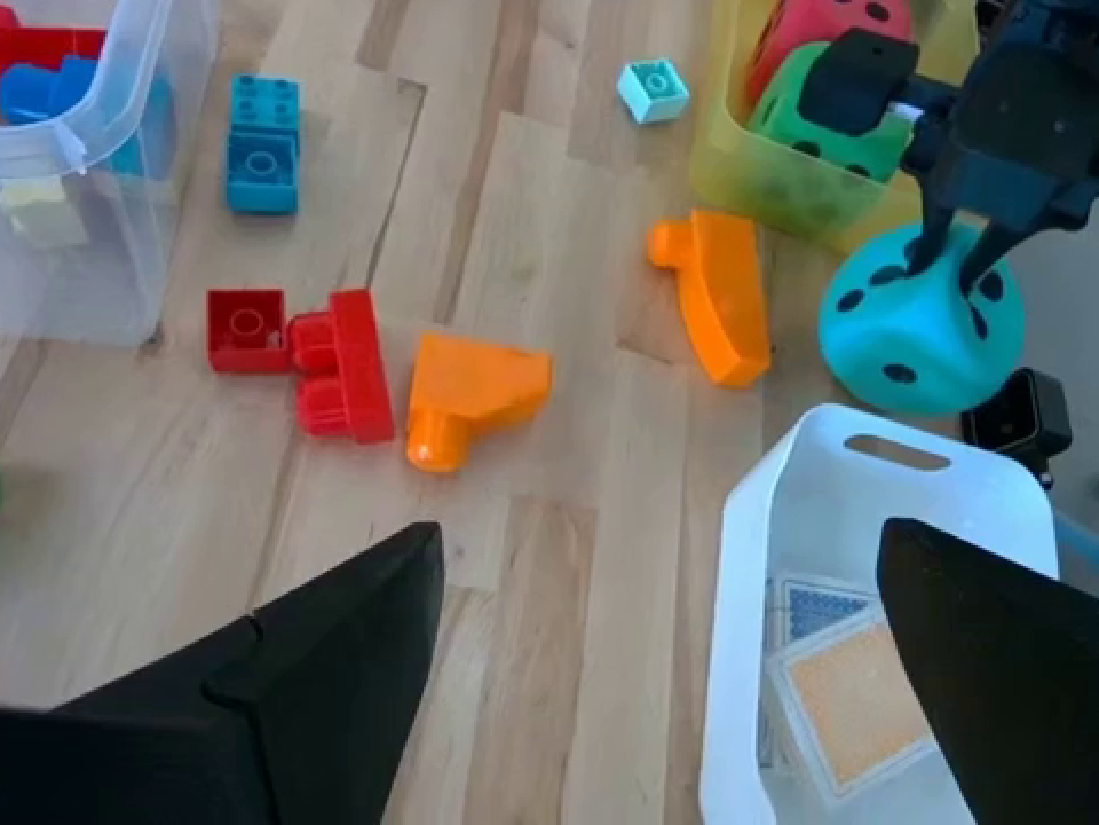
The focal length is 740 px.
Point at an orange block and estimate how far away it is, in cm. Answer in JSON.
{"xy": [701, 248], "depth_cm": 41.1}
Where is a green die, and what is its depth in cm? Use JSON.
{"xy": [871, 152], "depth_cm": 41.9}
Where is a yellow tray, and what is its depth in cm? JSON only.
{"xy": [758, 179], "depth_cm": 43.6}
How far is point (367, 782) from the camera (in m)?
0.081
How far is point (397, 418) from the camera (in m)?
0.349
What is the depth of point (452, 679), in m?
0.315
